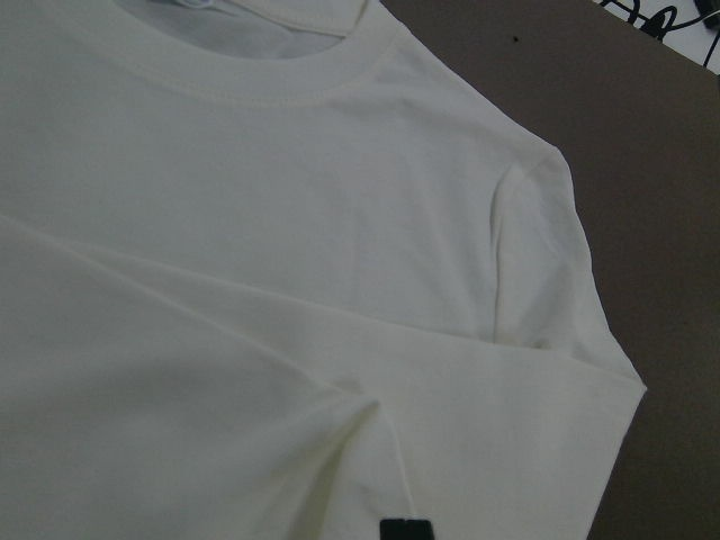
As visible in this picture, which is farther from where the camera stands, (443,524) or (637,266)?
(637,266)

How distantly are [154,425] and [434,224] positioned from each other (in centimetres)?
15.8

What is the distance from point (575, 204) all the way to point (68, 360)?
27.8 cm

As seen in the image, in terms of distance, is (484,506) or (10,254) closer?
(10,254)

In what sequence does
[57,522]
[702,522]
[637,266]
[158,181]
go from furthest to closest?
[637,266] → [702,522] → [158,181] → [57,522]

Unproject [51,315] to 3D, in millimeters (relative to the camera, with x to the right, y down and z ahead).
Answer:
(-108, 16, 180)

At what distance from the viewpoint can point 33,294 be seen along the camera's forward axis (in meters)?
0.180

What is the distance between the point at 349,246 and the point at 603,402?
0.161m

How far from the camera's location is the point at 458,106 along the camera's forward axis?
0.985 ft

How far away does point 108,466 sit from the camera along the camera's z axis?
17.3 centimetres

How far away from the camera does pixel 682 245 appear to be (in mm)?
349

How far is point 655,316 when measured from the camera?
315mm

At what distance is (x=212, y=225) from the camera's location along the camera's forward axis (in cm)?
21.6

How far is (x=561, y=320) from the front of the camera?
0.282m

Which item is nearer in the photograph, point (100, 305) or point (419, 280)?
point (100, 305)

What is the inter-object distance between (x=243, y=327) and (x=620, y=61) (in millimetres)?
349

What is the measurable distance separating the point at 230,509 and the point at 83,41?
0.197 metres

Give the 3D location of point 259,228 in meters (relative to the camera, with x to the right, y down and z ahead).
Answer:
(-0.044, -0.017, 0.224)

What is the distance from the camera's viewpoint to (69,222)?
0.193m

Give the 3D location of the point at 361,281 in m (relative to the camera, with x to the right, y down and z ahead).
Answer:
(0.000, 0.006, 0.238)

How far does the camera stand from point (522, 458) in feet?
0.801

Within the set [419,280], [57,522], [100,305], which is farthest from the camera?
[419,280]

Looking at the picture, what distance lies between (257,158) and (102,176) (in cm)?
6.4
